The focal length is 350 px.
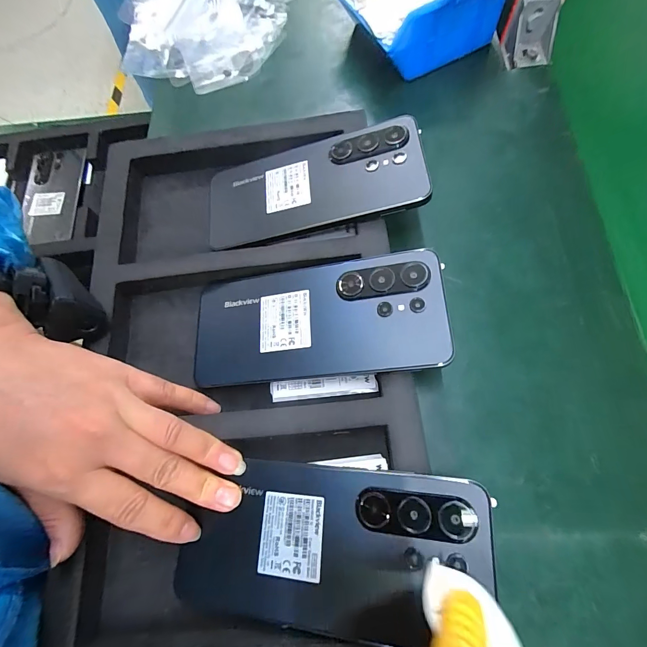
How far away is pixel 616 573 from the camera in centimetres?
19.8

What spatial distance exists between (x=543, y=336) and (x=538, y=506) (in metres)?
0.110

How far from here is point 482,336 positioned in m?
0.249

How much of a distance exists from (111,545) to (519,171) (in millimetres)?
407

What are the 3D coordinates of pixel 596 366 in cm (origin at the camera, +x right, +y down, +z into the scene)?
(18.0, 2.8, 23.0)

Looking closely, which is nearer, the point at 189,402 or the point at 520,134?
the point at 189,402

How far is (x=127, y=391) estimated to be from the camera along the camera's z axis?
19.5cm

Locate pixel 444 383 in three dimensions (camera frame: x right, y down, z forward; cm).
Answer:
(8.2, 4.1, 23.7)

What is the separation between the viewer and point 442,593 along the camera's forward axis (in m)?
0.159

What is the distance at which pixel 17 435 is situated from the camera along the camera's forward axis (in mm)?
163

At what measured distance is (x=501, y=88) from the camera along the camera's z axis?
0.332m

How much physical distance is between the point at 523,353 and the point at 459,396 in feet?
0.181

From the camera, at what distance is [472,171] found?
11.87 inches

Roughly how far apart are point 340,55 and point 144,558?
1.535 feet

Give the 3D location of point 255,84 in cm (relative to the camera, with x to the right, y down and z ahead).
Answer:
(-7.0, -24.6, 36.0)

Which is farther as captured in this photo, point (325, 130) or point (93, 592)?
point (325, 130)

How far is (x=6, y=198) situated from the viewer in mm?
259

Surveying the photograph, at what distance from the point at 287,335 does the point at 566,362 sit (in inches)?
7.39

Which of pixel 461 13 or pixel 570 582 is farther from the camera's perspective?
pixel 461 13

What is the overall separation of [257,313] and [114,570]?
17.5 centimetres

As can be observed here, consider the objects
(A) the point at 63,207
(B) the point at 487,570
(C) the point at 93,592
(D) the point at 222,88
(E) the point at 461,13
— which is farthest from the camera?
(A) the point at 63,207

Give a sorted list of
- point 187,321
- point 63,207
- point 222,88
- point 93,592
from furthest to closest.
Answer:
1. point 63,207
2. point 222,88
3. point 187,321
4. point 93,592

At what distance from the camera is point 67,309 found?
221 millimetres
